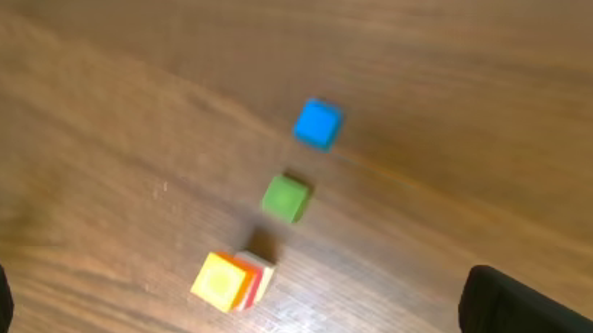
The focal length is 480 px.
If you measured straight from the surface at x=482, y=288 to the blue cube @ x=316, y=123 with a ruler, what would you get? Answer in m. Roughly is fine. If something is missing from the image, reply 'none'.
approximately 0.27 m

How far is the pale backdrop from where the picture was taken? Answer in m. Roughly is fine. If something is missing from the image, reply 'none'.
none

